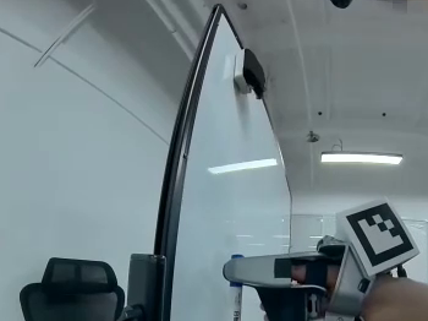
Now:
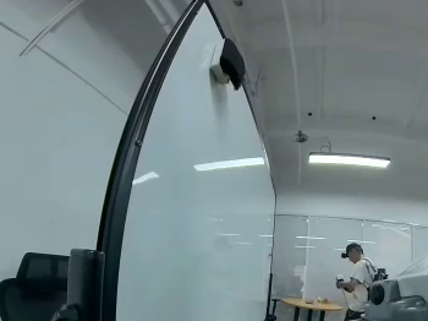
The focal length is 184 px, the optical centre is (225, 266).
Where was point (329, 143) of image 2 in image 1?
[341, 142]
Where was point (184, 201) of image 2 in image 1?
[221, 208]
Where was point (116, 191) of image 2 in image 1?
[171, 200]
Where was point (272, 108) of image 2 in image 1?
[281, 109]
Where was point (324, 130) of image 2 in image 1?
[335, 129]
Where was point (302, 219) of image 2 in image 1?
[316, 219]
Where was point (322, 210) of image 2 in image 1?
[336, 209]
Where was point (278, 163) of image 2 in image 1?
[291, 164]
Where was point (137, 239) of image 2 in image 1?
[187, 245]
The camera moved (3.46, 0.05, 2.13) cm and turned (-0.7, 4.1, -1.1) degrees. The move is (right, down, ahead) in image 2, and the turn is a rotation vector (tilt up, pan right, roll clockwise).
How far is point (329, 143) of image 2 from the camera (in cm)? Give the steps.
Match in image 1: (341, 142)
Lens distortion: too large to triangulate
Depth ≈ 273.4 cm
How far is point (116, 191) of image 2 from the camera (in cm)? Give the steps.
Match in image 1: (171, 200)
Lens distortion: too large to triangulate
Depth ≈ 15.0 cm
